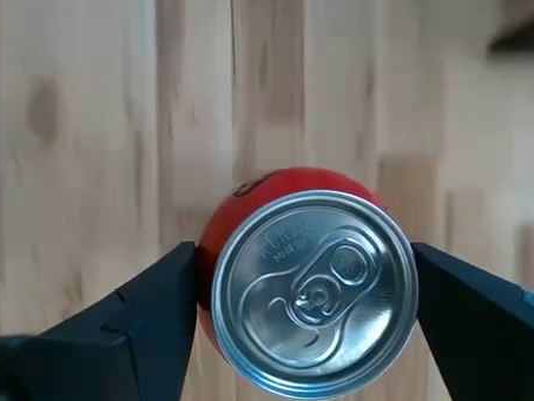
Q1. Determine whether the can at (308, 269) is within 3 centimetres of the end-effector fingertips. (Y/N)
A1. Y

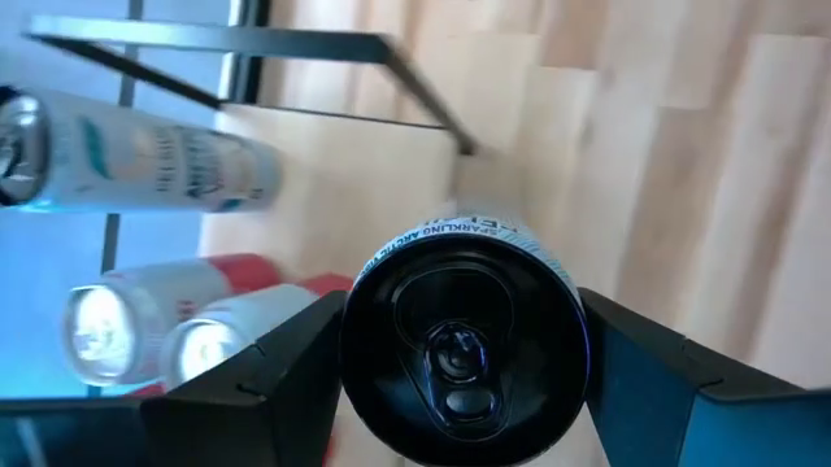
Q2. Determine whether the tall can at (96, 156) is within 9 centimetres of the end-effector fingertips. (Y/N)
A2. N

